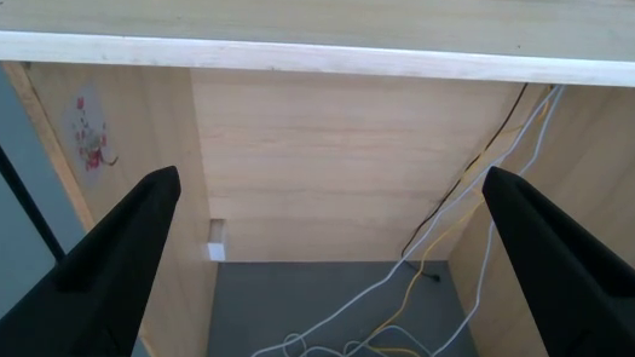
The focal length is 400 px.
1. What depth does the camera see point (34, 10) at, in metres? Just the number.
0.237
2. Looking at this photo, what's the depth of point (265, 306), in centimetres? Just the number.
111.8
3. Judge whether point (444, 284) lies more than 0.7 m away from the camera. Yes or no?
Yes.
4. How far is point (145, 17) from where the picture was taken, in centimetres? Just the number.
23.8
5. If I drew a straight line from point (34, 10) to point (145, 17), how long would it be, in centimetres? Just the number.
6.6
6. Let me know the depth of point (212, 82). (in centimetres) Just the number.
77.9
